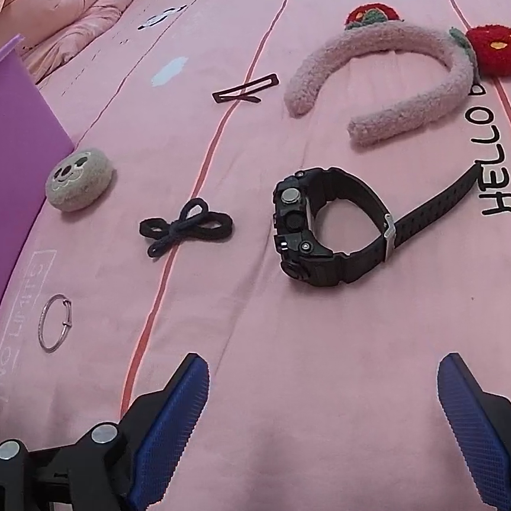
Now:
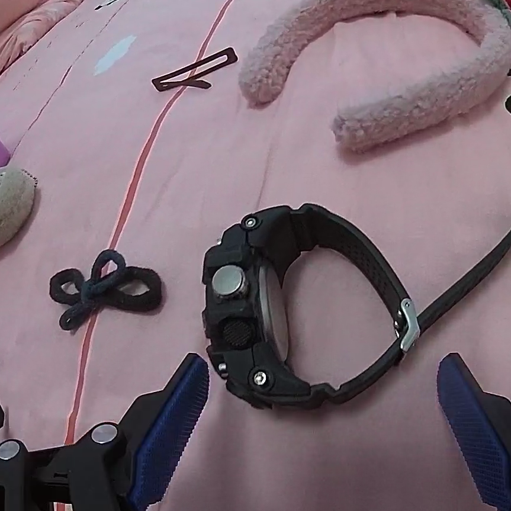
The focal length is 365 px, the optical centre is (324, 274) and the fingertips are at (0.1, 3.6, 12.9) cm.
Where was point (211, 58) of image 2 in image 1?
[258, 81]
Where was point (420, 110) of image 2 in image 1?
[402, 118]
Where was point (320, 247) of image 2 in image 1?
[339, 198]
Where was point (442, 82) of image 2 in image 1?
[417, 100]
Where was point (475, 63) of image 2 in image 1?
[440, 87]
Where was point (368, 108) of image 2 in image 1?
[370, 116]
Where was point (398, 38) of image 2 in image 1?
[395, 70]
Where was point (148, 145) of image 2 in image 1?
[215, 139]
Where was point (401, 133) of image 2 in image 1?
[391, 133]
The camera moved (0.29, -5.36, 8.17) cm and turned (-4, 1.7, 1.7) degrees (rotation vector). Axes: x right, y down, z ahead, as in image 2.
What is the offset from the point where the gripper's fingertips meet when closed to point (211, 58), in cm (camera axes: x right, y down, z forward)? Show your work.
In image 1: (258, 81)
Lens distortion: too large to triangulate
Depth by eye ≈ 21.8 cm
Right of the camera ≈ -8.0 cm
Down from the camera ≈ -15.3 cm
From the fingertips = (right, down, depth) − fingertips = (-8.0, -15.3, 21.8) − (0.1, 3.6, 12.9) = (-8.1, -18.9, 8.9) cm
Between the fingers? no
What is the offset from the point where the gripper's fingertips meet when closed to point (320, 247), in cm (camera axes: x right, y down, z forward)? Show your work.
In image 1: (339, 198)
Lens distortion: small
Without the rotation = (339, 198) rotated by (4, -1.7, -1.7) degrees = (326, 171)
Disparity in y = 171 − 247 = -76 px
Pixels from centre = 171 − 274 = -103 px
Depth = (focal length × move down − pixels from centre × move ahead) / disparity = (365 × (-5.36) − (-103) × 8.17) / (-76) = (-1956.4 − (-841.51)) / (-76) = -1114.89 / (-76) = 14.7 cm
Right of the camera = (x − centre x) × depth / focal length = (320 − 324) × 14.7 / 365 = -0.2 cm
Down from the camera = (y − centre y) × depth / focal length = (247 − 274) × 14.7 / 365 = -1.1 cm
From the fingertips = (right, down, depth) − fingertips = (-0.2, -1.1, 14.7) − (0.1, 3.6, 12.9) = (-0.3, -4.7, 1.8) cm
Between the fingers? no
